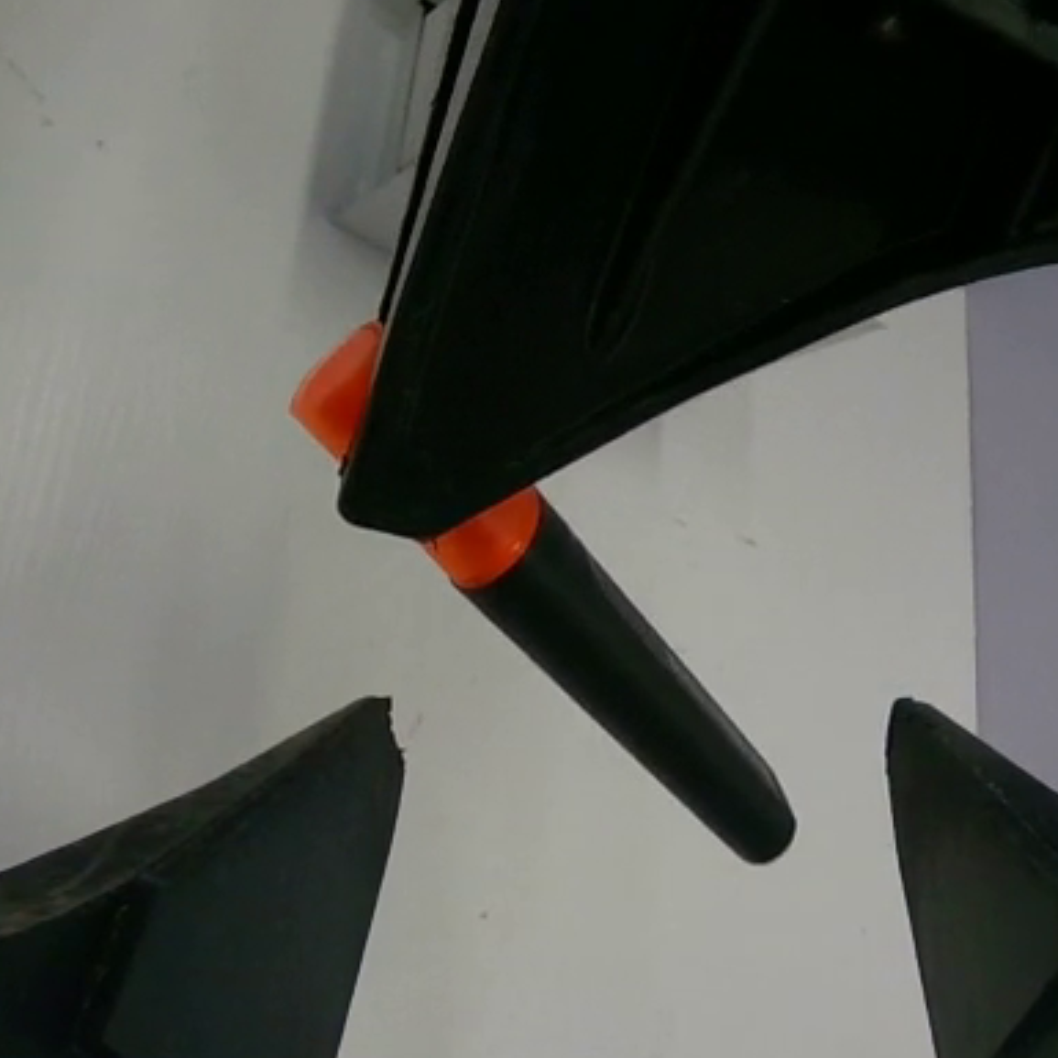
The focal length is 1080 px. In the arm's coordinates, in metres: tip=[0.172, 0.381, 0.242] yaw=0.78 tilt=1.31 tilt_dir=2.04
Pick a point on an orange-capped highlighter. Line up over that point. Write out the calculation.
Orange-capped highlighter: at (520, 564)
Going straight down, the gripper lands at: (23, 812)
Offset right in the picture ≈ -0.017 m, after correcting for the viewing angle (in raw pixels, the point is right of the landing spot)
Offset up in the picture ≈ 0.020 m
Picture right, in the arm's axes = (cos(yaw), sin(yaw)) = (cos(0.78), sin(0.78)) = (0.711, 0.703)
Picture up, in the arm's axes = (-sin(yaw), cos(yaw)) = (-0.703, 0.711)
Move = offset right × picture right + offset up × picture up = -0.017 × (0.711, 0.703) + 0.020 × (-0.703, 0.711) = (-0.026, 0.002) m
New position = tip + move = (0.172, 0.381) + (-0.026, 0.002) = (0.146, 0.383) m
Distance to move = √((-0.026)² + 0.002²) = 0.026 m
Lined up already (within 0.02 m)? 0.026 ≥ 0.02, so no
